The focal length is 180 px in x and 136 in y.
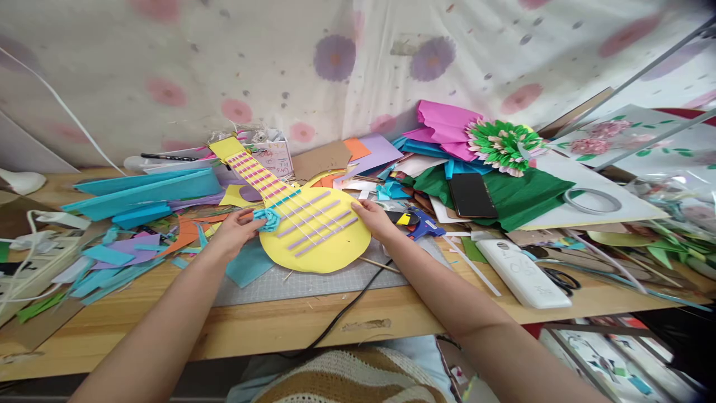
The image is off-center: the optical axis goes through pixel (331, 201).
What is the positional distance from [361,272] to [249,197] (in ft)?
1.152

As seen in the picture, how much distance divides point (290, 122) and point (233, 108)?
0.140 m

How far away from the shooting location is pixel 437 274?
0.889ft

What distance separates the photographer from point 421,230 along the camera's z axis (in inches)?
15.07

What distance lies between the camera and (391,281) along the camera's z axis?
0.323 metres

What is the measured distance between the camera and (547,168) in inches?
17.69

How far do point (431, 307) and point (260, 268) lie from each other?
0.980 feet

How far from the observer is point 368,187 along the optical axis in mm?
496

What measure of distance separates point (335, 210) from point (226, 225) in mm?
193

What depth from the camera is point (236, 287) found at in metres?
0.312

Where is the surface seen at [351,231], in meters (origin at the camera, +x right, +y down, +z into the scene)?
(0.038, 0.078, 0.346)

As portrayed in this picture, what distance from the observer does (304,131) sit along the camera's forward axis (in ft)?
1.705

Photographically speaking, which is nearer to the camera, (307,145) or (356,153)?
(356,153)

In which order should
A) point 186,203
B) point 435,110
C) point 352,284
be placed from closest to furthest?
point 352,284, point 186,203, point 435,110

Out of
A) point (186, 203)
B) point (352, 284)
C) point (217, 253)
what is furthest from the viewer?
point (186, 203)

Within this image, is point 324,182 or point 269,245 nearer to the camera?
point 269,245

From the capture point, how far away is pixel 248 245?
0.359 m

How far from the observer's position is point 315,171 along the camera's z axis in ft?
1.676

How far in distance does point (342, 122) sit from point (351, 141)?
0.235 ft

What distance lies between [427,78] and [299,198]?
1.581 ft

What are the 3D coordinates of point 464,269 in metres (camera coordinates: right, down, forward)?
(0.260, 0.178, 0.349)

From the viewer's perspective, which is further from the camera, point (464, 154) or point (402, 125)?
point (402, 125)

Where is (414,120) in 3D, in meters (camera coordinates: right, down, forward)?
(0.239, -0.311, 0.518)
